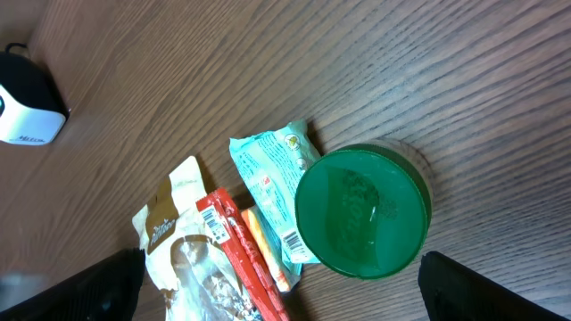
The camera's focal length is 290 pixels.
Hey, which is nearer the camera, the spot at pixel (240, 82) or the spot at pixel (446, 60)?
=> spot at pixel (446, 60)
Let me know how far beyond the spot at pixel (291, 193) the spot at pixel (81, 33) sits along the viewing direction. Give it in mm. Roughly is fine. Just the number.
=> 158
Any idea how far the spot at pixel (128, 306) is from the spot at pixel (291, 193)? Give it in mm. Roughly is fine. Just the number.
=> 148
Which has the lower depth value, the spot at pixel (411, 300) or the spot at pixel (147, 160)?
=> spot at pixel (411, 300)
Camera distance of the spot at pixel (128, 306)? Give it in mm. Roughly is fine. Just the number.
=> 87
